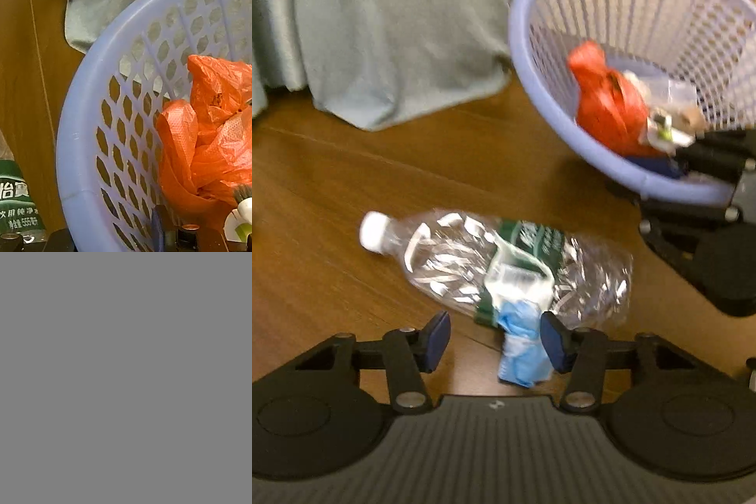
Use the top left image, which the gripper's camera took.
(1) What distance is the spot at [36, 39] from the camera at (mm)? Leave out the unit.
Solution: 388
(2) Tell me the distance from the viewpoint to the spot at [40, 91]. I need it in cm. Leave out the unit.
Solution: 32.1
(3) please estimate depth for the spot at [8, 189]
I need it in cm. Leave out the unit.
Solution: 18.6
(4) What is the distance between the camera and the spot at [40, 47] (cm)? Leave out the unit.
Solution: 37.8
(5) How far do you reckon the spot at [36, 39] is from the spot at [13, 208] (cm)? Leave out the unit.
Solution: 26.7
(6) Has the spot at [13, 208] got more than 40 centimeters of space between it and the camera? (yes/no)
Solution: No
